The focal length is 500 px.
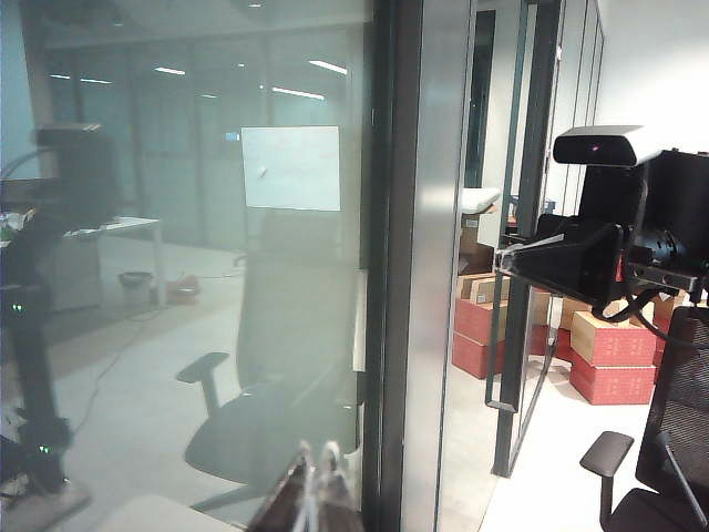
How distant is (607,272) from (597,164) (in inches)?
3.11

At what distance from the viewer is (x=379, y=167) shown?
77.8 centimetres

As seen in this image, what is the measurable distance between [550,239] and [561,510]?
2.028m

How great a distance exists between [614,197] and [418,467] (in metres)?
0.755

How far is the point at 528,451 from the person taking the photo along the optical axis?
7.915ft

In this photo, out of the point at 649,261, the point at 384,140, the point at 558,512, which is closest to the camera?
the point at 649,261

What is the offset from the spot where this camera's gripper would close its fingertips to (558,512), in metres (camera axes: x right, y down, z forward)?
(0.782, 0.935, 1.909)

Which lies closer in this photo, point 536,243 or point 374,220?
point 536,243

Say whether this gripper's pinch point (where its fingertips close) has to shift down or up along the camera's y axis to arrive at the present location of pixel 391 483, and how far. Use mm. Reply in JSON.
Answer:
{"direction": "down", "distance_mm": 351}

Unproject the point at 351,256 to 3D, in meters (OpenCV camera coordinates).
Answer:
(-0.020, -0.017, 0.802)

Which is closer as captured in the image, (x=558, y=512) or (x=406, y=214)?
(x=406, y=214)

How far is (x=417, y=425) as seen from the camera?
3.093 feet

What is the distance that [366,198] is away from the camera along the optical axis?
80.3 cm

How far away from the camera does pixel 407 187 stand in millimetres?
774

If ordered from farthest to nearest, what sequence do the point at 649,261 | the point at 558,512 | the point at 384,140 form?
1. the point at 558,512
2. the point at 384,140
3. the point at 649,261

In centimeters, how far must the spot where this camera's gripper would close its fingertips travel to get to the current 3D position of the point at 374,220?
71.4

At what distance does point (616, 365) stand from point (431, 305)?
92.41 inches

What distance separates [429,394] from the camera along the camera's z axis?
987mm

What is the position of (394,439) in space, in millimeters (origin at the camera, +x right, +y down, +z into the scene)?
(54, 302, 883)

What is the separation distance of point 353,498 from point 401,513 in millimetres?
91

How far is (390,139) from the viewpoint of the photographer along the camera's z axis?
2.509ft

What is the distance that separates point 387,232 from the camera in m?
0.799

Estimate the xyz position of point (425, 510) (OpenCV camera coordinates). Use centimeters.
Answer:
(13.1, 51.3, 106.5)

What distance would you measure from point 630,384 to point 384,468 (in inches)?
96.17

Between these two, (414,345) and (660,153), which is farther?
(414,345)

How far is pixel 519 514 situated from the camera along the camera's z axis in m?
1.990
